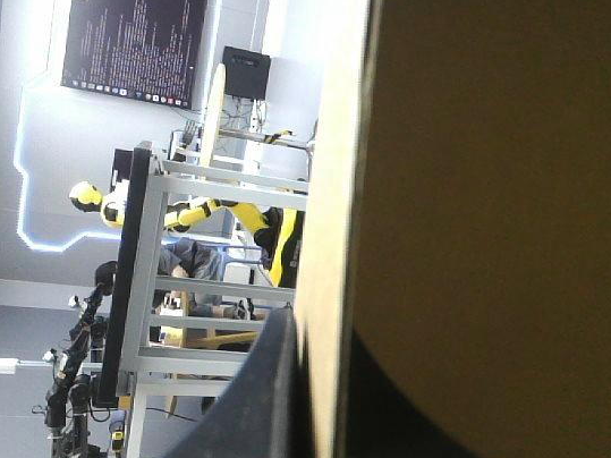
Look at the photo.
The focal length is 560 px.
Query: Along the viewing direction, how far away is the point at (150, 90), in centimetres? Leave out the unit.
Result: 572.3
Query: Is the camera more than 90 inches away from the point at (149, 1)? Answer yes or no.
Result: yes
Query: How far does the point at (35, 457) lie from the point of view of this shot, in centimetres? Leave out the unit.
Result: 360.8
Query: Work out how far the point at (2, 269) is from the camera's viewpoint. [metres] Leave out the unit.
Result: 5.759
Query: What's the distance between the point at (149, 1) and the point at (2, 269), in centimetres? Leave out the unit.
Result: 309.1
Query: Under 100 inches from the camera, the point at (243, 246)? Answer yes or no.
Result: no
